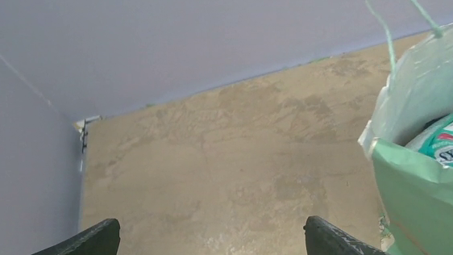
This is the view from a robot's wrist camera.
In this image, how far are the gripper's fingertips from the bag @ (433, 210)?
About 0.188 meters straight-line.
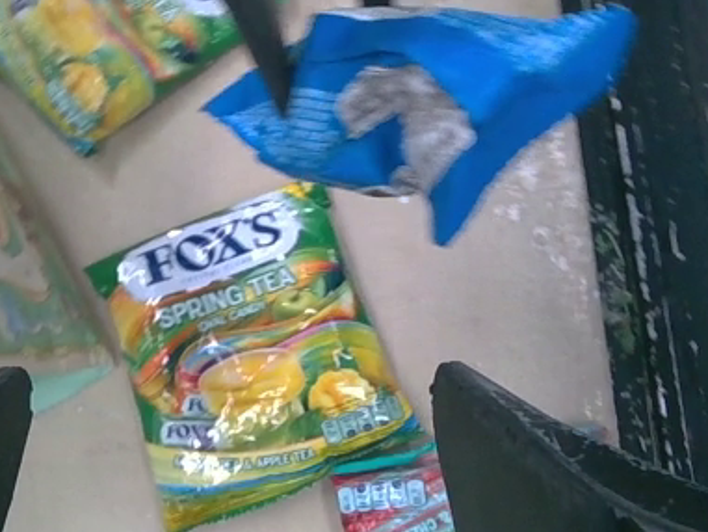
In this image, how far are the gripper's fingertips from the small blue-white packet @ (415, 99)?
About 0.069 meters straight-line.
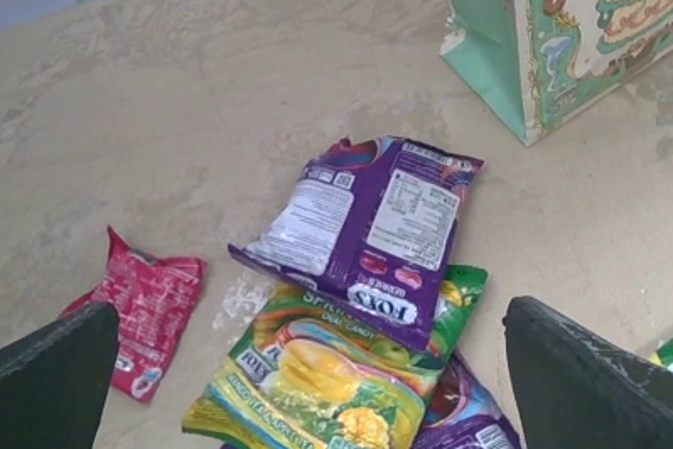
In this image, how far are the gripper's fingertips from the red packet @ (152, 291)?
About 0.337 meters straight-line.
